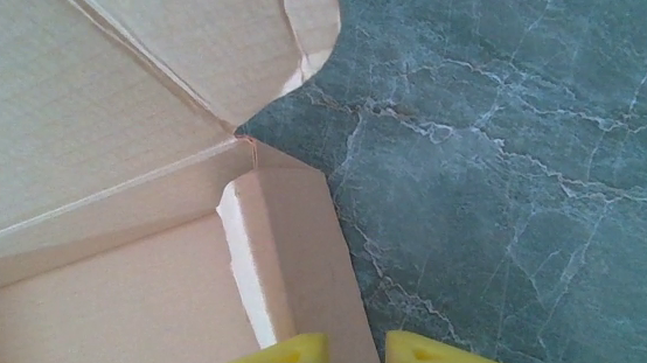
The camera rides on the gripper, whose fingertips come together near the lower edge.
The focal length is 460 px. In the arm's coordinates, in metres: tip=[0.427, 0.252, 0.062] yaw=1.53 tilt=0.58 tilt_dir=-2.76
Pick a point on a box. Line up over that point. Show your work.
Box: pixel (155, 245)
Where the gripper would land: (391, 311)
Offset right in the picture ~ -0.076 m
Offset up in the picture ~ 0.019 m
Picture right, in the arm's axes = (cos(yaw), sin(yaw)) = (cos(1.53), sin(1.53)) = (0.041, 0.999)
Picture up, in the arm's axes = (-sin(yaw), cos(yaw)) = (-0.999, 0.041)
Move = offset right * picture right + offset up * picture up = -0.076 * (0.041, 0.999) + 0.019 * (-0.999, 0.041) = (-0.022, -0.075) m
Target = tip + move = (0.427, 0.252) + (-0.022, -0.075) = (0.405, 0.177) m
Distance to move = sqrt((-0.022)**2 + (-0.075)**2) = 0.078 m
Lined up already (within 0.02 m)? 0.078 >= 0.02, so no
